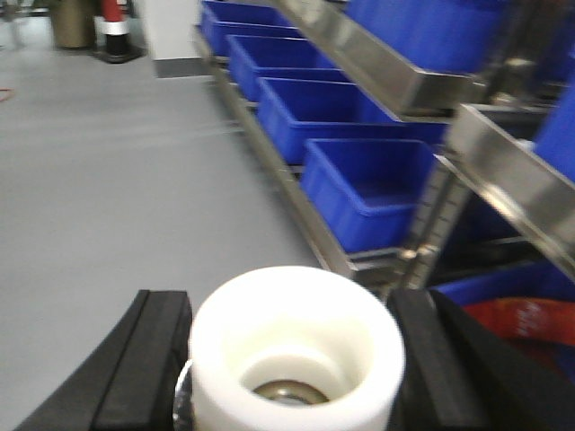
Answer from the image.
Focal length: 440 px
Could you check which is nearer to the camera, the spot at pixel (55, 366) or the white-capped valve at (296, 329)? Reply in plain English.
It's the white-capped valve at (296, 329).
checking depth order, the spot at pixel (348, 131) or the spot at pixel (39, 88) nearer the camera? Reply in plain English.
Closer: the spot at pixel (348, 131)
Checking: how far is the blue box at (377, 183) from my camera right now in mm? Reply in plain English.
Estimated at 1541mm.
